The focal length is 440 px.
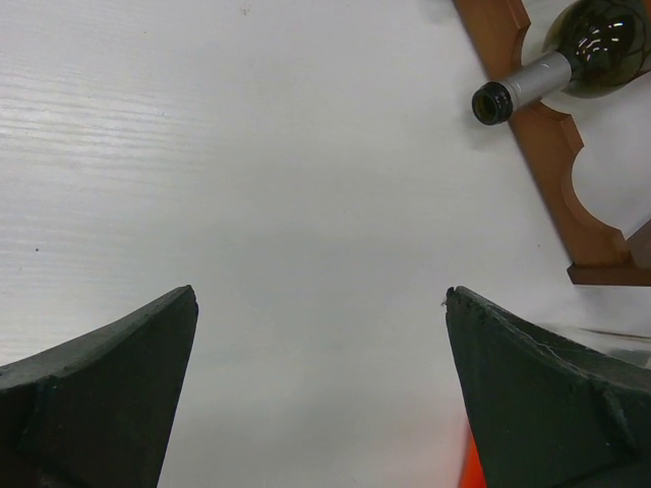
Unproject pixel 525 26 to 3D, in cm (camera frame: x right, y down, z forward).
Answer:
(13.9, -15.1, 30.5)

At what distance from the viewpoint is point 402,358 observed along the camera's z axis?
0.972ft

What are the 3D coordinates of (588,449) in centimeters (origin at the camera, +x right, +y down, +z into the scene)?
(4.2, 3.3, 6.9)

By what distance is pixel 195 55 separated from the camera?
10.11 inches

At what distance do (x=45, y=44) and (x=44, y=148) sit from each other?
5.6 centimetres

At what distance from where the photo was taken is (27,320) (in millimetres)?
216

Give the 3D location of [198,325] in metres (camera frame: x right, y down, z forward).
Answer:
(-0.071, 0.046, 0.247)

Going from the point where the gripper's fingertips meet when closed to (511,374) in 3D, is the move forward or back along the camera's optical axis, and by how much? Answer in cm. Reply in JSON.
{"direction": "back", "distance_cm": 5.2}

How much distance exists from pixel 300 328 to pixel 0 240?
164 mm

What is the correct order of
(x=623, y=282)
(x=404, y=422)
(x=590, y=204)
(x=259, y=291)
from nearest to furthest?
1. (x=259, y=291)
2. (x=404, y=422)
3. (x=623, y=282)
4. (x=590, y=204)

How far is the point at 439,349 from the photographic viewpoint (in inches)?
12.14

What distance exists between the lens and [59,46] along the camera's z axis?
230mm

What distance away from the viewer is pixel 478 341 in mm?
117

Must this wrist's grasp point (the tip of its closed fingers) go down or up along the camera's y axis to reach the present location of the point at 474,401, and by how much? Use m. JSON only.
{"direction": "down", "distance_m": 0.026}

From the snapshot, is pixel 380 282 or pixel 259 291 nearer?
pixel 259 291

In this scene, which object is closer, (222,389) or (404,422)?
(222,389)

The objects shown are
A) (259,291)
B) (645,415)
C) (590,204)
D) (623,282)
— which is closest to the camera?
(645,415)

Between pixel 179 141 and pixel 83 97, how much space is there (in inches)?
2.08

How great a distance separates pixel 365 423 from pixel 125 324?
0.215 metres

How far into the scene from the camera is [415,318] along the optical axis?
0.302 meters

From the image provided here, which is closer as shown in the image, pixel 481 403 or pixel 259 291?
pixel 481 403

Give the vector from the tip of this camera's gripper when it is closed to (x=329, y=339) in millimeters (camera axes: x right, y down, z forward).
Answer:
(4, 42, 127)

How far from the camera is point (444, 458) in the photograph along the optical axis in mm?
304

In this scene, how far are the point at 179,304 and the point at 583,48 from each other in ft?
1.077

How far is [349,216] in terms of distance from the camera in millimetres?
288

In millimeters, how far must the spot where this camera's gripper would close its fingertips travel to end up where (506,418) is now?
69

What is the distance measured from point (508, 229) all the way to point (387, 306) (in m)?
0.122
